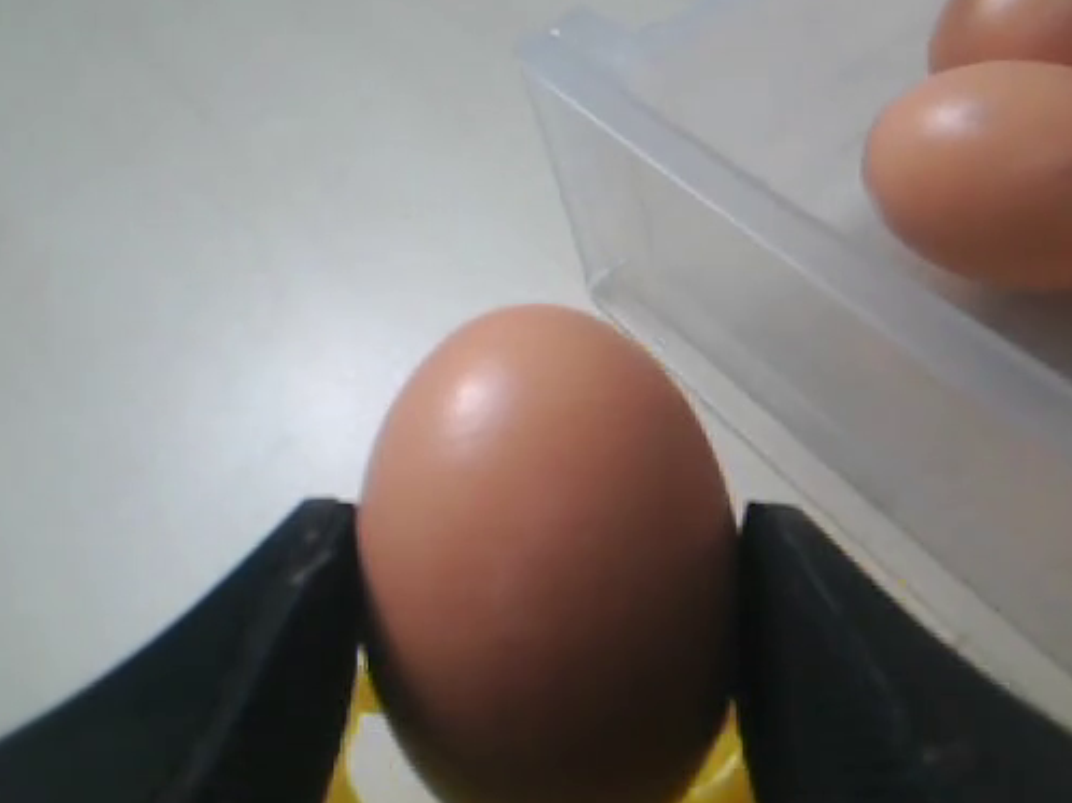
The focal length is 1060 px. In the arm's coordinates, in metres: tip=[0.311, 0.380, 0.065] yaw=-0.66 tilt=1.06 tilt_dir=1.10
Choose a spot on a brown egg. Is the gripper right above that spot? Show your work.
Brown egg: at (545, 526)
Where the gripper would land: (554, 573)
Error right in the picture: about 0.006 m
Error up in the picture: about -0.006 m (as if seen from straight overhead; perspective puts the point's pixel above the landing spot)
Picture right, in the arm's axes = (cos(yaw), sin(yaw)) = (cos(-0.66), sin(-0.66)) = (0.790, -0.613)
Picture up, in the arm's axes = (-sin(yaw), cos(yaw)) = (0.613, 0.790)
Move = error right * picture right + error up * picture up = 0.006 * (0.790, -0.613) + (-0.006) * (0.613, 0.790) = (0.001, -0.008) m
Target = tip + move = (0.311, 0.380) + (0.001, -0.008) = (0.312, 0.372) m
Length of the move = sqrt(0.001^2 + (-0.008)^2) = 0.008 m
Lined up (within 0.02 m)? 0.008 < 0.02, so yes
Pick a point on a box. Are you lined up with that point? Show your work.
Box: at (961, 423)
Where the gripper would land: (554, 573)
Error right in the picture: about 0.051 m
Error up in the picture: about 0.029 m
Picture right, in the arm's axes = (cos(yaw), sin(yaw)) = (cos(-0.66), sin(-0.66)) = (0.790, -0.613)
Picture up, in the arm's axes = (-sin(yaw), cos(yaw)) = (0.613, 0.790)
Move = error right * picture right + error up * picture up = 0.051 * (0.790, -0.613) + 0.029 * (0.613, 0.790) = (0.058, -0.008) m
Target = tip + move = (0.311, 0.380) + (0.058, -0.008) = (0.369, 0.372) m
Length of the move = sqrt(0.058^2 + (-0.008)^2) = 0.059 m
Lined up (within 0.02 m)? 0.059 >= 0.02, so no
